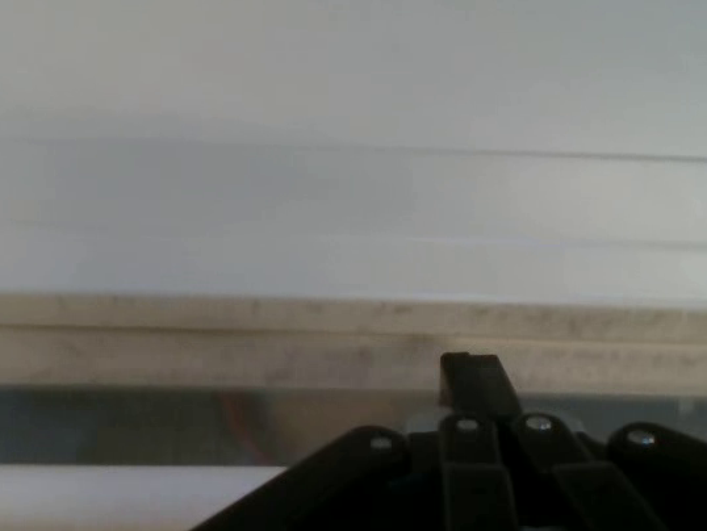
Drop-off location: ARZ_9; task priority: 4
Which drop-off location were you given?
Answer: The drop-off location I was given is ARZ_9.
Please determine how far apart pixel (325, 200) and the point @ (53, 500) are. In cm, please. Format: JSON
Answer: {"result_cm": 11.1}
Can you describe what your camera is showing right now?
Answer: A black gripper with visible screws is in front of pale, smooth horizontal panels, with a beige strip and a dark gap below them.
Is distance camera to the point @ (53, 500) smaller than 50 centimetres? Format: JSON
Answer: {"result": true}
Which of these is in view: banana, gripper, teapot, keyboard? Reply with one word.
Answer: Gripper
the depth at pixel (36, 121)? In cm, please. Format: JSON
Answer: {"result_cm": 24.7}
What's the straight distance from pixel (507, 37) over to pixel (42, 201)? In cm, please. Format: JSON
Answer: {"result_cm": 16.8}
